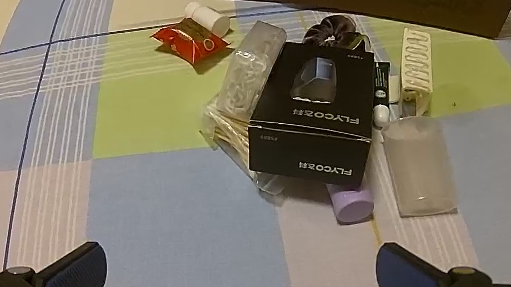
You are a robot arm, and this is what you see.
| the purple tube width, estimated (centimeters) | 3.1 |
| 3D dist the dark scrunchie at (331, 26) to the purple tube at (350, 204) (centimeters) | 18.1 |
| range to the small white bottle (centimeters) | 41.0 |
